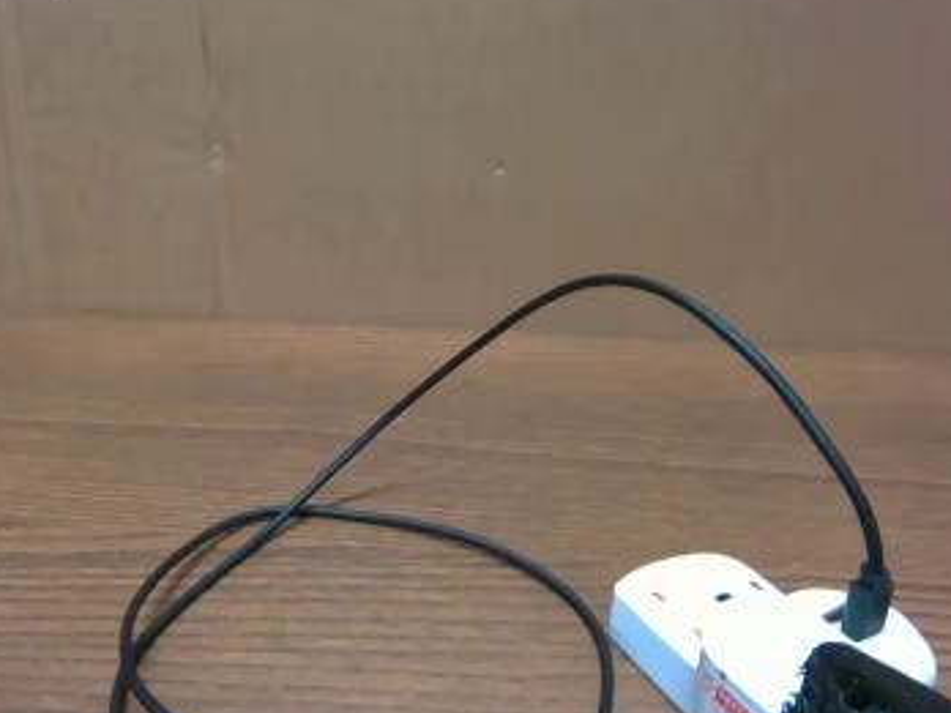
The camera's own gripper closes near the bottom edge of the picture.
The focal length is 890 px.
To get my fingers lined up with the white adapter near 720,635, which way and how far do I move sideways? Roughly is fine. Spell it out. Answer: Right: eleven centimetres
How far forward of the tool tip is the white adapter near 720,635, along the tool axis? Roughly is fine. Spell it out. Answer: Sixteen centimetres
